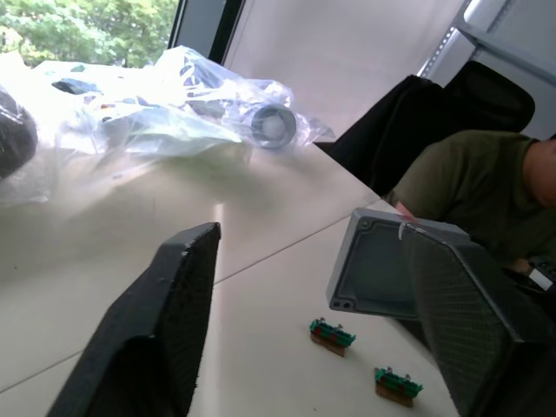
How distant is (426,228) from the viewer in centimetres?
9.7

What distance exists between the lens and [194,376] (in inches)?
2.87

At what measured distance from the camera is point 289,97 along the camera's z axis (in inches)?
24.92

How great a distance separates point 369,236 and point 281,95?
1.792 ft

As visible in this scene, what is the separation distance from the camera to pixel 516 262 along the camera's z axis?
0.887 metres

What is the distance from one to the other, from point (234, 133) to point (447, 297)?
47.4 centimetres

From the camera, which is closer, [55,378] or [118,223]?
[55,378]

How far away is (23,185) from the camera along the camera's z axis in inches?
12.72

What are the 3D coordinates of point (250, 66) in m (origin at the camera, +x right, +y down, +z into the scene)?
(-0.069, -0.347, 0.837)

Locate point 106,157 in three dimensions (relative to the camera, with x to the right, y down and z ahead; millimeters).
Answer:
(-205, -59, 403)

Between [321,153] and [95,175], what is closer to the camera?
[95,175]

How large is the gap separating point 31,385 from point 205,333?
234 mm

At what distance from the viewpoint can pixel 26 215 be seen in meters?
0.338

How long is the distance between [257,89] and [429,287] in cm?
55.5

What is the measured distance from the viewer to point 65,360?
25.4 centimetres

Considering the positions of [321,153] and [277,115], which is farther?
[321,153]

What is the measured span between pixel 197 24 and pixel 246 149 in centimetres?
43.0

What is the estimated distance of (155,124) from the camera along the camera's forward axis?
17.14 inches

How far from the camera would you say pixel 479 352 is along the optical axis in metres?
0.062

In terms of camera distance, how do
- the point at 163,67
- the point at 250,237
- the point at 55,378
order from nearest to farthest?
the point at 55,378, the point at 250,237, the point at 163,67

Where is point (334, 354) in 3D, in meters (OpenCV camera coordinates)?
(0.058, 0.152, 0.352)

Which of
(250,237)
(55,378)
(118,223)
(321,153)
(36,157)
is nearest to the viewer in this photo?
(55,378)
